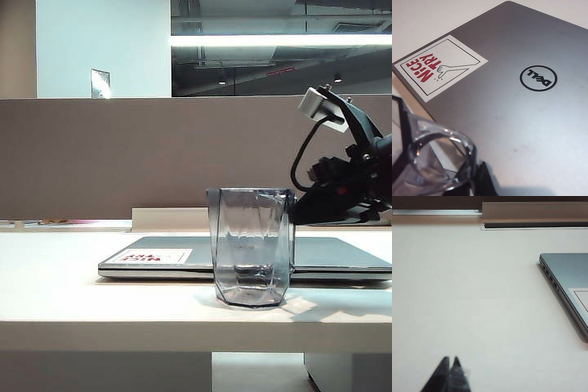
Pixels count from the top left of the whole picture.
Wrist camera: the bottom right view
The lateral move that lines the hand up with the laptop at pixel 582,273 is 20.7 centimeters right.
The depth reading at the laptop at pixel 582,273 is 39.5 centimeters.
